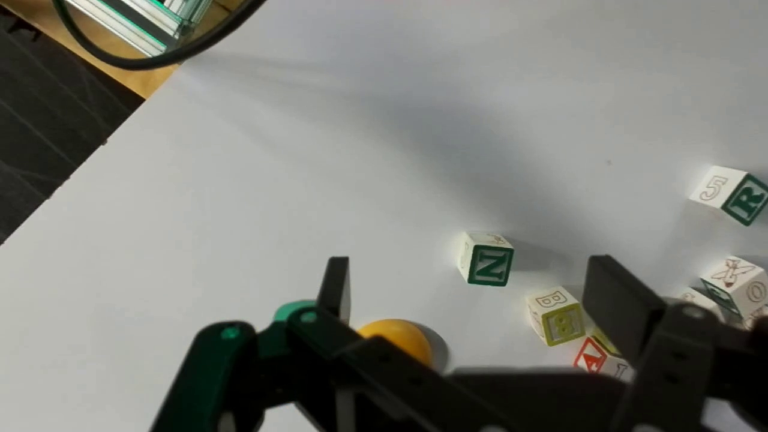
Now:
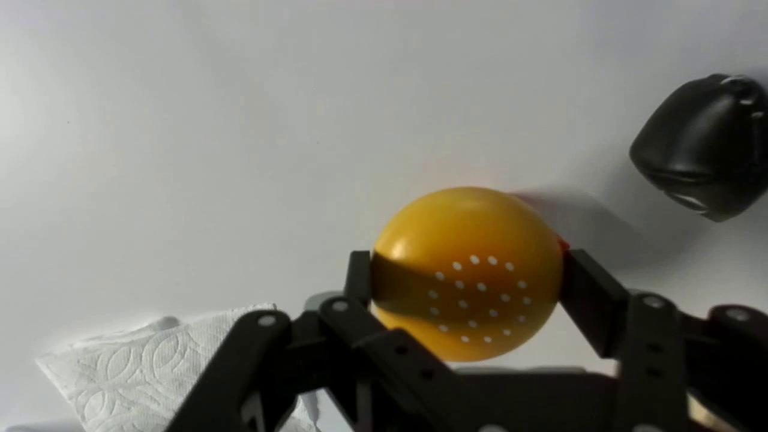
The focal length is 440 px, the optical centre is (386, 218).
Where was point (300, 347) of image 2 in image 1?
on the gripper
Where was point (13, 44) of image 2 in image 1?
[68, 311]
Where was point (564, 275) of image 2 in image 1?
on the gripper
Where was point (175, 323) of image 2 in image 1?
out of view
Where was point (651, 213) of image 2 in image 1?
out of view
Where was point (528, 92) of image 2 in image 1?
hidden
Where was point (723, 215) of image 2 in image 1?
out of view
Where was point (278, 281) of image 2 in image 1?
out of view
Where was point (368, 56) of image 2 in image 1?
hidden
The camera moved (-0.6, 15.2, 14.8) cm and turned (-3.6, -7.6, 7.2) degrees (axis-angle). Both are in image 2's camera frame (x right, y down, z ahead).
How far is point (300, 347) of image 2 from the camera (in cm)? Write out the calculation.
Match in image 1: it moves with the camera, so can't triangulate
Depth ≈ 11.2 cm
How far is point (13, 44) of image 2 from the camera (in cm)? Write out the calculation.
Match in image 1: (68, 311)
Lens distortion: small
Without the rotation = (68, 311) rotated by (3.6, 7.6, -7.2) degrees = (164, 308)
Parallax in y = 308 - 44 = 264 px
Pixels from centre = 308 - 218 = 90 px
Depth = (focal length × move down - pixels from centre × move ahead) / parallax = (440 × 15.2 - 90 × 14.8) / 264 = (6688 - 1332) / 264 = 5356 / 264 = 20.3 cm
